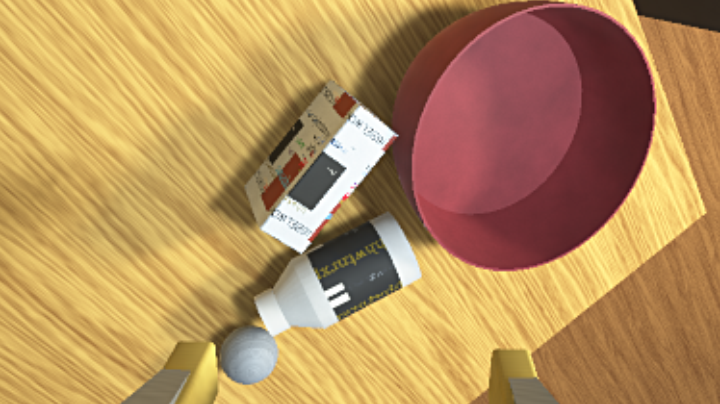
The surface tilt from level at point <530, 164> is 0 degrees.
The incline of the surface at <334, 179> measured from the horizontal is 0 degrees.
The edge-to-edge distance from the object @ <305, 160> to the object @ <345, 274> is 3cm.
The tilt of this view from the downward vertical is 31 degrees.
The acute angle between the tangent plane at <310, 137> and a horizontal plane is 90 degrees.
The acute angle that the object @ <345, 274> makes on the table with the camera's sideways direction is 20 degrees.
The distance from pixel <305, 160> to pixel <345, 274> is 9cm.
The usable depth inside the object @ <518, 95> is 6cm.
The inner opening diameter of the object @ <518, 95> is 18cm.
